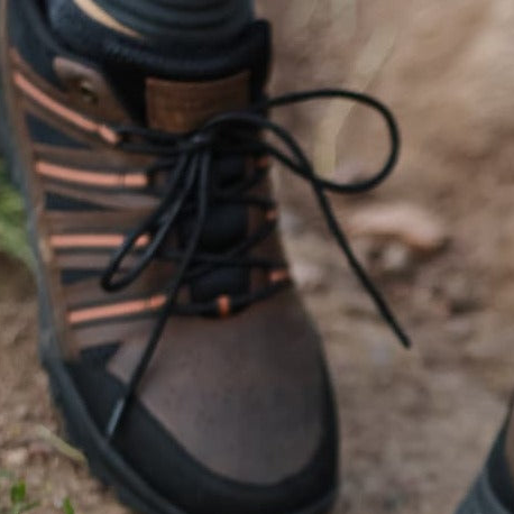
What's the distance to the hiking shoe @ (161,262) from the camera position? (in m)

~0.841 meters

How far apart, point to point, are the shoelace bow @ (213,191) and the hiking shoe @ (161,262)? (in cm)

~3.5 centimeters

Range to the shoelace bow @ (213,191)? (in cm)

~84.4 centimeters

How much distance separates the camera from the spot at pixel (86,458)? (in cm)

~84.9 centimeters

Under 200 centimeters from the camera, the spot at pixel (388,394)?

yes

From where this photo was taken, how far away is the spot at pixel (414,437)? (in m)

~0.960 meters

